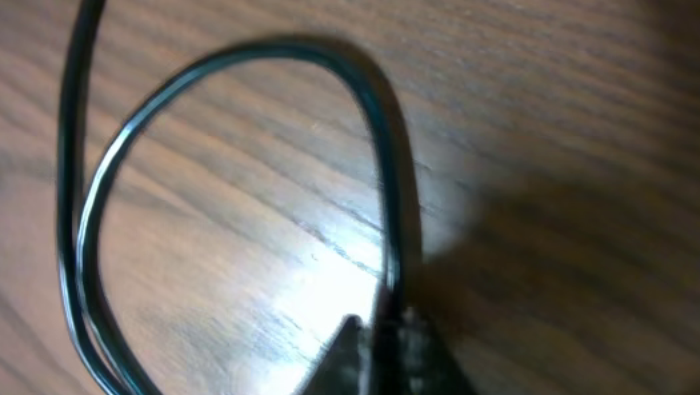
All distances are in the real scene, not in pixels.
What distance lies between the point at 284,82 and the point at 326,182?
2.6 centimetres

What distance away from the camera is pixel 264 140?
109mm

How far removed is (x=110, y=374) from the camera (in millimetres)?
136

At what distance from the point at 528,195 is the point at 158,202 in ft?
0.318

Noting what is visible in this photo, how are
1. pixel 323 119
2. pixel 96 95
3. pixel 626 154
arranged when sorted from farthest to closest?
pixel 96 95
pixel 323 119
pixel 626 154

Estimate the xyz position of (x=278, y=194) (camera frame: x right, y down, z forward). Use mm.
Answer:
(-18, -1, 109)

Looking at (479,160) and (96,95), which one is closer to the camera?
(479,160)

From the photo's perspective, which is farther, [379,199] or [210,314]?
[210,314]

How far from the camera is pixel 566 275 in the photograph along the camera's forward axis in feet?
0.286

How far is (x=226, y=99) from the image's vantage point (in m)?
0.112

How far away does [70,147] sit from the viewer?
0.131 m

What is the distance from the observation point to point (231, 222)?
11.5cm

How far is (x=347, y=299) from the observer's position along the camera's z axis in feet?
0.346

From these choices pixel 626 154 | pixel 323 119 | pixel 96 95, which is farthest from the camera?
pixel 96 95

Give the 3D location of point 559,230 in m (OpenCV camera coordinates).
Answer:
(0.043, 0.007, 0.087)

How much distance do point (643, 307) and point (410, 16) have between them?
0.254ft

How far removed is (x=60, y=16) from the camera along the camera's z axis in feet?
0.422

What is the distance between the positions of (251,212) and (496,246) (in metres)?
0.061

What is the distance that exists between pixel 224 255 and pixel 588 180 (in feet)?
0.294

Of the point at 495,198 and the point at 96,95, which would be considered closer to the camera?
the point at 495,198

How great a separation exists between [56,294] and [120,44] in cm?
8.1

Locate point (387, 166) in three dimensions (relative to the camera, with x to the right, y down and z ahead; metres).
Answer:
(0.009, -0.007, 0.097)

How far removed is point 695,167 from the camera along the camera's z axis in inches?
3.05
